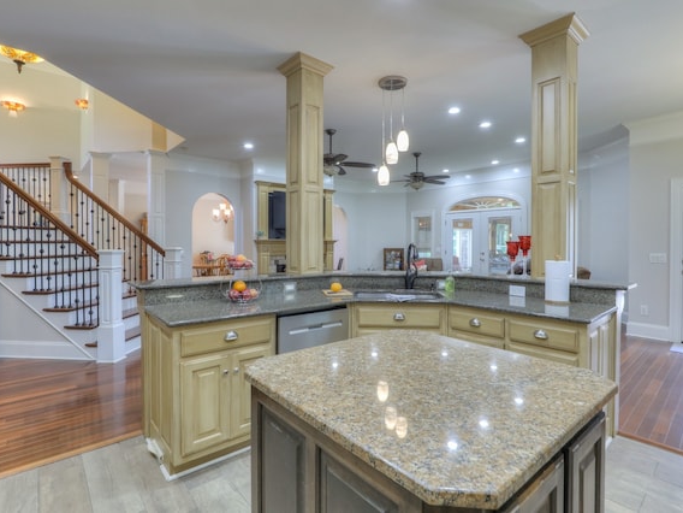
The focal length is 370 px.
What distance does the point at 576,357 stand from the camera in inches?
82.6

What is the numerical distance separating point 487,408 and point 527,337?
1.57 m

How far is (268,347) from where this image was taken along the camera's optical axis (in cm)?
234

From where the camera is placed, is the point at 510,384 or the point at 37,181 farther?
the point at 37,181

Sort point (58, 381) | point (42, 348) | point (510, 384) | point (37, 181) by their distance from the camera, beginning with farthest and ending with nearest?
point (37, 181)
point (42, 348)
point (58, 381)
point (510, 384)

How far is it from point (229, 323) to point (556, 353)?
1.95 m

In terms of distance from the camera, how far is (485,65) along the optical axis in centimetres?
345

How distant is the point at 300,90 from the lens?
11.1 feet

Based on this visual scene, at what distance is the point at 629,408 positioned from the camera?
292 centimetres

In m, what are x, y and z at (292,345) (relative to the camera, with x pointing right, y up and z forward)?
(-0.32, -0.58, 2.43)

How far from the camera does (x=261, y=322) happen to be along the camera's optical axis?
2304 millimetres

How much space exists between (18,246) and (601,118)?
7.77m

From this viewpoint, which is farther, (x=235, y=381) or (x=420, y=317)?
(x=420, y=317)

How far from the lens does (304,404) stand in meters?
1.00

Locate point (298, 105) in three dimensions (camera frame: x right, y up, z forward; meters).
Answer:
(-0.39, 1.38, 3.36)

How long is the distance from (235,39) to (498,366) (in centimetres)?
318

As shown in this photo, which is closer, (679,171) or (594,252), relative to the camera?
(679,171)

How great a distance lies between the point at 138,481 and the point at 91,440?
67 centimetres

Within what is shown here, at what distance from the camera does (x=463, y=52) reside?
322cm

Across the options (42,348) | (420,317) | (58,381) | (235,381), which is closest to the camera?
(235,381)

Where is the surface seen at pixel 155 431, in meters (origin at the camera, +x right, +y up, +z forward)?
(-1.17, -1.10, 2.32)

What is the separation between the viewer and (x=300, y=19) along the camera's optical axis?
280 centimetres

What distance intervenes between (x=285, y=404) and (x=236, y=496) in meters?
1.33
